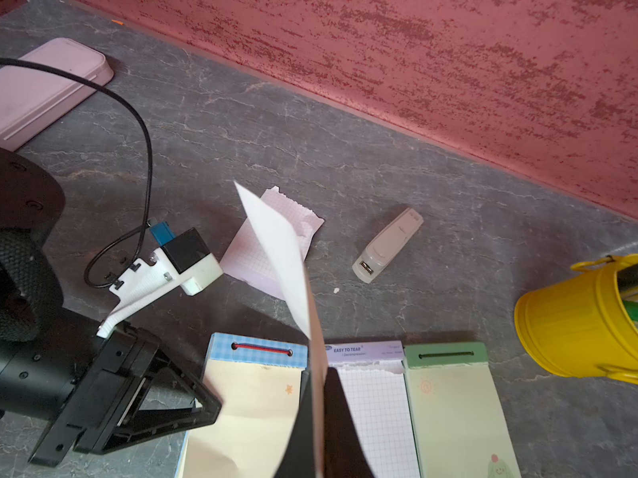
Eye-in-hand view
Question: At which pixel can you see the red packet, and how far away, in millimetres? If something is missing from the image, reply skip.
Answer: skip

Question: Could you estimate how far the loose lilac grid page is from the camera? If something is missing from the image, reply skip.
Answer: ~314 millimetres

Question: Find the small beige stapler. Give the pixel, then the depth in millimetres. If something is missing from the image, reply skip.
Answer: (390, 244), 299 millimetres

Question: Looking at this photo, is the surface at (528, 191) or the surface at (407, 416) farther from where the picture was taken?
Answer: The surface at (528, 191)

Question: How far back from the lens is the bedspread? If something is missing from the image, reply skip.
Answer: skip

